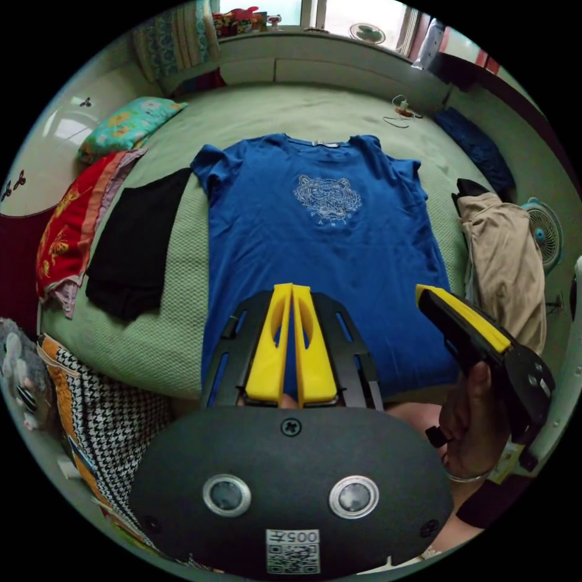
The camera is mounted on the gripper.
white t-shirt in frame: No
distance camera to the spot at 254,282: 12.4 inches
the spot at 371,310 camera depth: 11.8 inches
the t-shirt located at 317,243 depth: 13.1 inches
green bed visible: Yes
